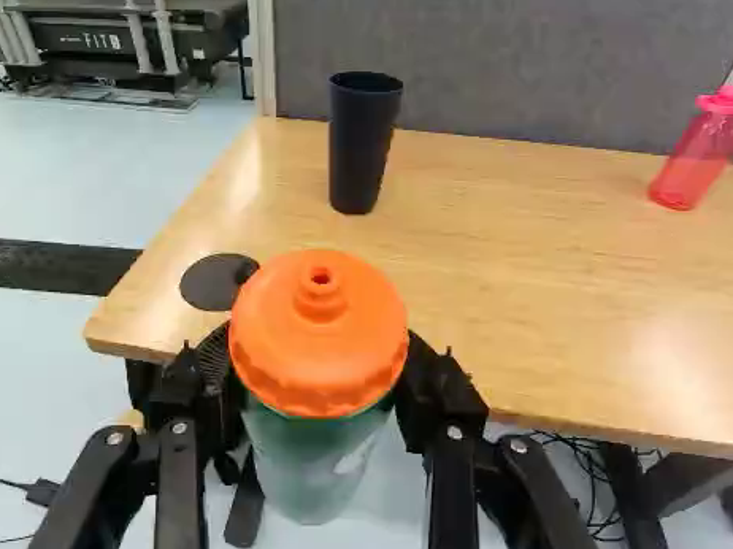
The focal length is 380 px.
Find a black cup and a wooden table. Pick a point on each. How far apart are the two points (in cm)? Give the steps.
Black cup: at (362, 145), depth ≈ 46.5 cm
Wooden table: at (506, 267), depth ≈ 46.6 cm
Offset in the image plane ≈ 23.4 cm
Depth offset = 46.6 - 46.5 = 0.1 cm
Distance = √(offset in the image plane² + depth offset²) = √(23.4² + 0.1²) = 23.4 cm
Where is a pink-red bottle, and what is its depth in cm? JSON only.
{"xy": [705, 148], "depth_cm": 51.5}
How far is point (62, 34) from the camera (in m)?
2.58
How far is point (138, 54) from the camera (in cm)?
248.6
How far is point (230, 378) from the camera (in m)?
0.15
